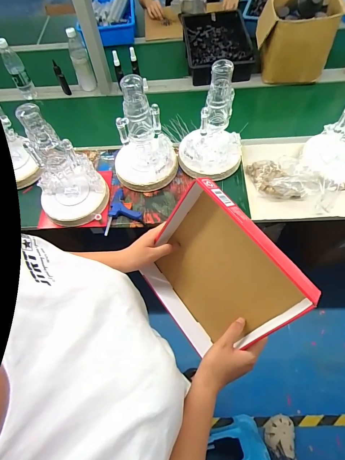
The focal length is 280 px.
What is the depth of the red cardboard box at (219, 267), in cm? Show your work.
Endpoints: (193, 180), (316, 306)
Actual size ≈ 29.8 cm
Size in the image = √((316 − 193)² + (306 − 180)²) = 176 px
Distance from the camera = focal length × actual size ÷ size in the image = 280 × 29.8 ÷ 176 = 47.4 cm
